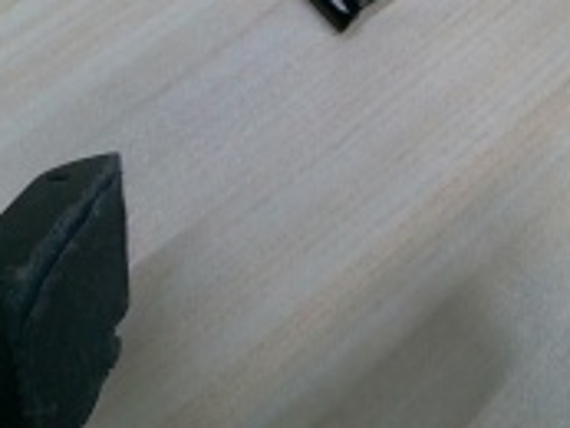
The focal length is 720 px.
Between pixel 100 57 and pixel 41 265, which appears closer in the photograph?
pixel 41 265

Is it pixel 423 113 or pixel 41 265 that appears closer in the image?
pixel 41 265

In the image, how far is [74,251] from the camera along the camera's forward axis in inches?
2.99

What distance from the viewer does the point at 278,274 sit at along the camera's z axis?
0.397 feet

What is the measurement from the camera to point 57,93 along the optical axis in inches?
5.02

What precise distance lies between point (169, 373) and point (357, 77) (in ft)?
0.20

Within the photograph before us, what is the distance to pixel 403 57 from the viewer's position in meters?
0.14

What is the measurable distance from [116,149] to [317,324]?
1.81 inches

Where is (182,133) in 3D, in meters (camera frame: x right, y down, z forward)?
(-0.018, -0.015, 0.127)

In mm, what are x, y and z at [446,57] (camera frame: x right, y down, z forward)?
(31, -30, 136)

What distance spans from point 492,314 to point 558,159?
0.107 feet

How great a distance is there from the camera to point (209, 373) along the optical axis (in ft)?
0.38

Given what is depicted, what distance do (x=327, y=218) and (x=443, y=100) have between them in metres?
0.03

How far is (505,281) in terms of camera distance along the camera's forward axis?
0.12 meters

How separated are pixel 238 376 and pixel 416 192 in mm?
44

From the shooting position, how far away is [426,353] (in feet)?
0.39

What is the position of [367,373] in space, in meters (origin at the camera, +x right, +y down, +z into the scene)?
(0.013, 0.026, 0.117)

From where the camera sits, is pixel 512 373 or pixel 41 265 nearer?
pixel 41 265

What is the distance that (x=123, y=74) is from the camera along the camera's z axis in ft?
0.42

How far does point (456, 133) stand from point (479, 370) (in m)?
0.04

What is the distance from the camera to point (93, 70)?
0.13 meters
